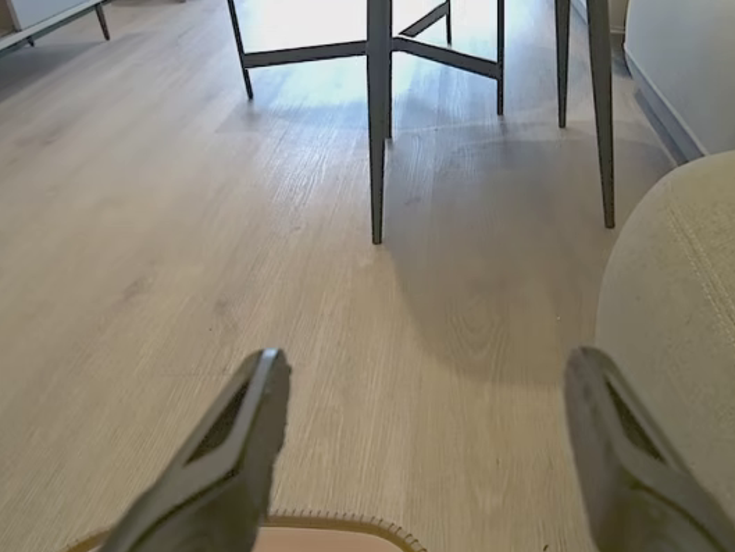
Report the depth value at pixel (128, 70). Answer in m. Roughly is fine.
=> 2.28 meters
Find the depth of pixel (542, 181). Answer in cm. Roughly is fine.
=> 124 centimeters
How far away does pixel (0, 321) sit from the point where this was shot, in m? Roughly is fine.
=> 1.09 meters
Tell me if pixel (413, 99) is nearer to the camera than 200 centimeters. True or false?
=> True
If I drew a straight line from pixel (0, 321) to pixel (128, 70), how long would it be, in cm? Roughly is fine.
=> 142 centimeters
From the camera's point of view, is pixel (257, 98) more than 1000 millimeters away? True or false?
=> True
